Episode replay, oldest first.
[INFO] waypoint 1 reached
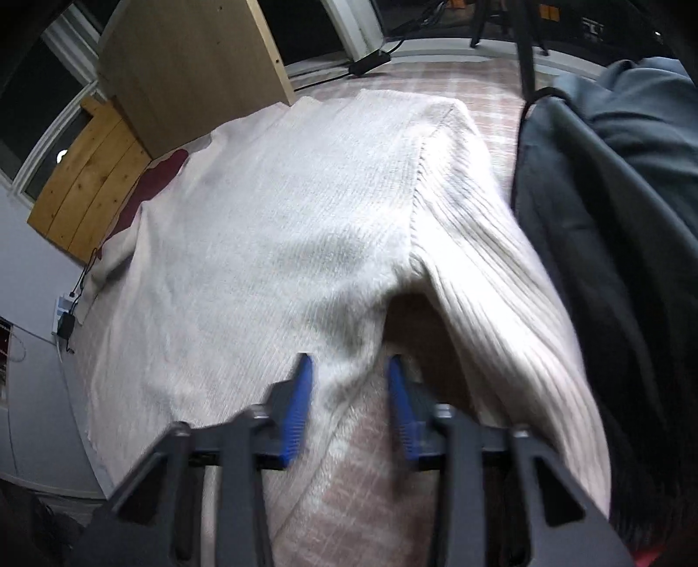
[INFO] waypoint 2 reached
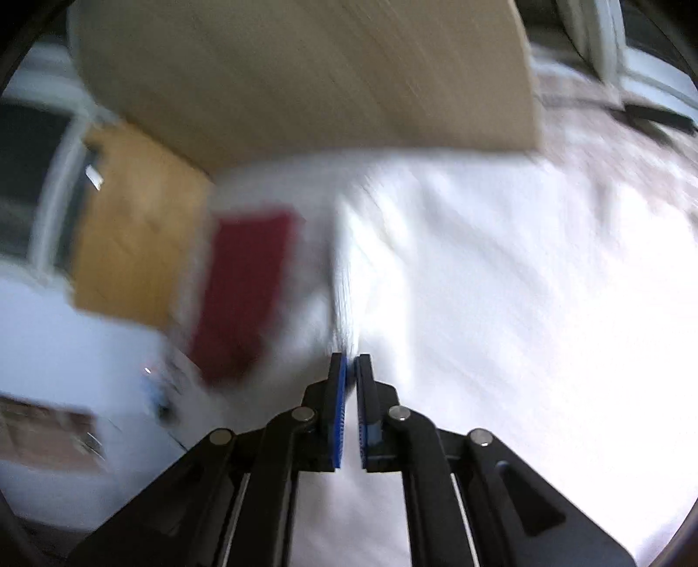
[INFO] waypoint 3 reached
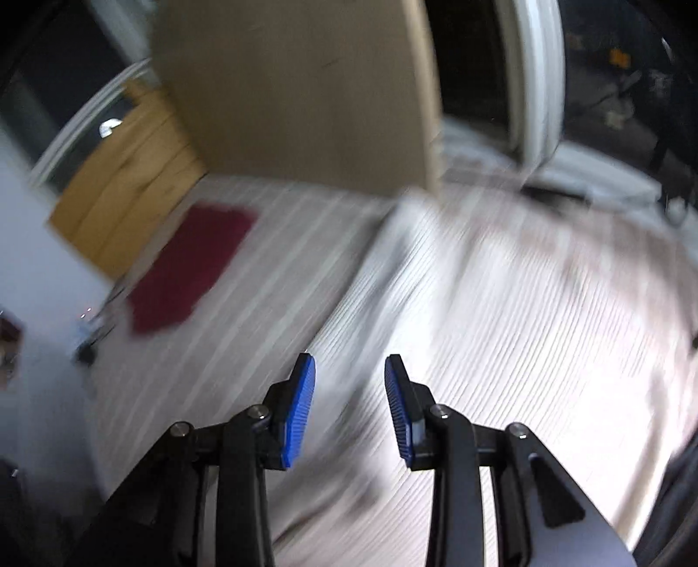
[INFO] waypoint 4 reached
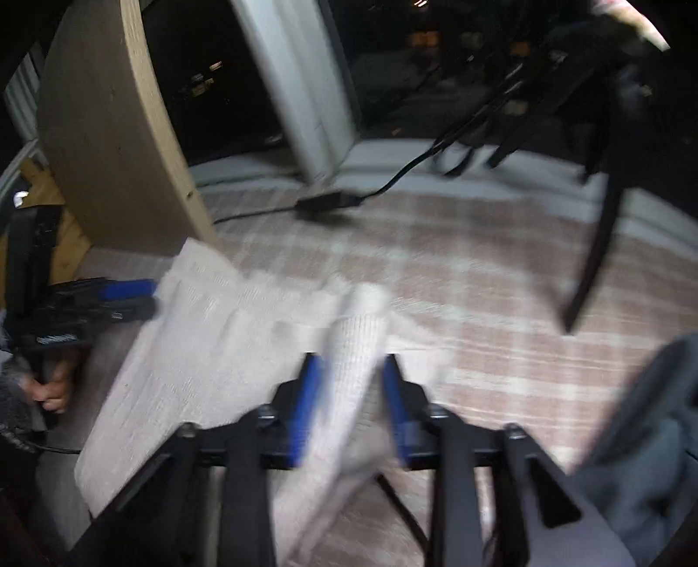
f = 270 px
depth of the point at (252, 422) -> Its depth is about 7.3 cm.
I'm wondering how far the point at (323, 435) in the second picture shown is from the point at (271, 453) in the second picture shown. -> I get 2.0 cm.
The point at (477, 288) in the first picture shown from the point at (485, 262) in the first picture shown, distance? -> ~1.5 cm
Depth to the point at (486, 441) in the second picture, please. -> Estimated at 6.4 cm.
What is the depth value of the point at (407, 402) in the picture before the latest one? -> I'd say 8.8 cm.
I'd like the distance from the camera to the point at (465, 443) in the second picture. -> It's 6.7 cm away.
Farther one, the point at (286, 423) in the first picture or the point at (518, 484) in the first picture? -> Looks like the point at (286, 423) in the first picture.
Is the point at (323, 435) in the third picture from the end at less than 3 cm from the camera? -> nope
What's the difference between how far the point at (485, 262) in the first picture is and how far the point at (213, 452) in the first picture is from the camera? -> About 4.3 cm further away.
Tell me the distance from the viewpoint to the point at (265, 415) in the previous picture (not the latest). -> The camera is 7.9 cm from the point at (265, 415) in the previous picture (not the latest).
